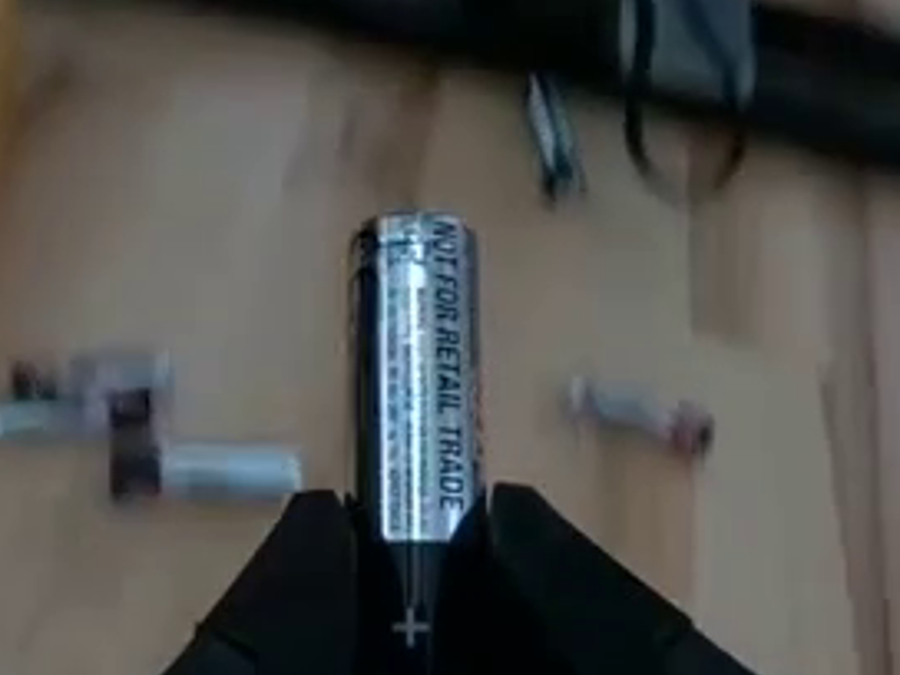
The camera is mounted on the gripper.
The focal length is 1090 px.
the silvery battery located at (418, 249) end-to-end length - 44 mm
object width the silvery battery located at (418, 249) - 12 mm
